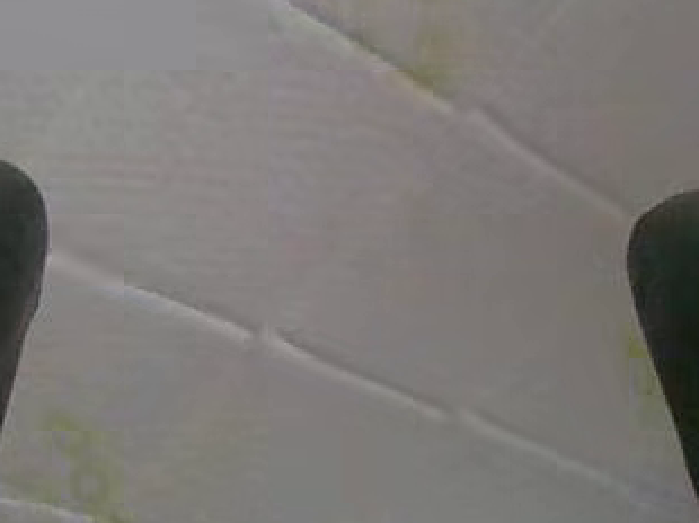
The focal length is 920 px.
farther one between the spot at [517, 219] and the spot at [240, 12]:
The spot at [517, 219]
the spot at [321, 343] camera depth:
370 mm
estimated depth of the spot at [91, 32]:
272 mm
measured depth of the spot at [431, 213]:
351 mm
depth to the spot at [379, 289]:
364 mm
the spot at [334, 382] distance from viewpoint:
384 mm
